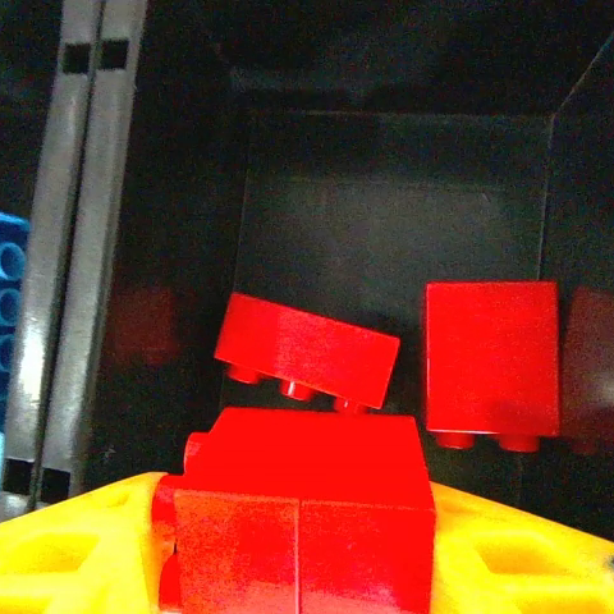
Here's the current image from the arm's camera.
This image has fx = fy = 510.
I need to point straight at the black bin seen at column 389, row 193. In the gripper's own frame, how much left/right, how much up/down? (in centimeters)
3.3 cm to the right and 3.8 cm up.
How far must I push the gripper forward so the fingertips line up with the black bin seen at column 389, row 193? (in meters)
0.098 m.
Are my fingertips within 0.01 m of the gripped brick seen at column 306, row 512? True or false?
False.
